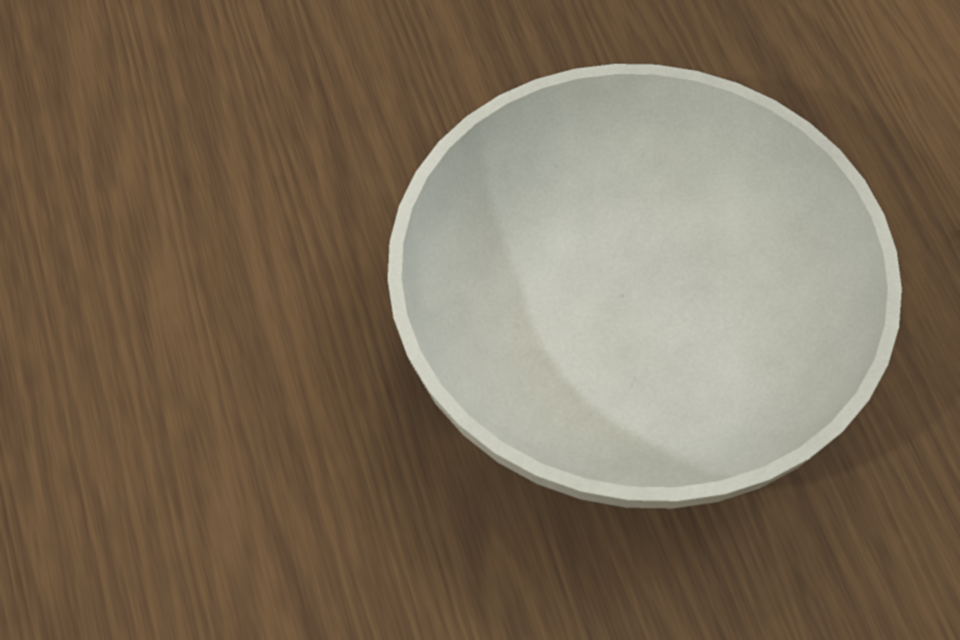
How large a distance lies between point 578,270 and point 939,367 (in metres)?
0.09

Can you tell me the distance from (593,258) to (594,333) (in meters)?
0.02

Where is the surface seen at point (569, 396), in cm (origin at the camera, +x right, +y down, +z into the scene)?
(2.1, 1.8, 37.2)

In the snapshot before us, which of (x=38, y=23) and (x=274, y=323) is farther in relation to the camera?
(x=38, y=23)

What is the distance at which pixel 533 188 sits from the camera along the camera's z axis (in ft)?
1.28

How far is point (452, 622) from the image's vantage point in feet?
1.15

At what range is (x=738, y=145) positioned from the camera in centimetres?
38.6

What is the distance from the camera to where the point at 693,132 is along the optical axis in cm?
38.9

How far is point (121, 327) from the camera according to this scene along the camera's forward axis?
15.17 inches

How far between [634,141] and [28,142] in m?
0.16

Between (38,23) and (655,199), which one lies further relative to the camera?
(38,23)

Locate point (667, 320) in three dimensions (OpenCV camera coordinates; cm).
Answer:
(4.5, 0.0, 38.3)

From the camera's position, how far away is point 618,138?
0.39 meters

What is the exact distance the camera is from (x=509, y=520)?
361 mm

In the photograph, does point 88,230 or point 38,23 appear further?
point 38,23

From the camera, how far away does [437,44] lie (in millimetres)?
430

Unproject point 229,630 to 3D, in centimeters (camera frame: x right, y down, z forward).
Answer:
(-5.5, 6.8, 34.8)

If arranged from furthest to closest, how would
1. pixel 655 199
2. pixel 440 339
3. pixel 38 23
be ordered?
pixel 38 23 > pixel 655 199 > pixel 440 339

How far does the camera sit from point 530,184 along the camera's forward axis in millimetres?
391

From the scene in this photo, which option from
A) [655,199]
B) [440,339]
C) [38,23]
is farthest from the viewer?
[38,23]

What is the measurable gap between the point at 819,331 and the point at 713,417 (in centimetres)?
3.2

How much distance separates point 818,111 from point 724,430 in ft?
0.33

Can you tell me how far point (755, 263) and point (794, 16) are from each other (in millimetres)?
86
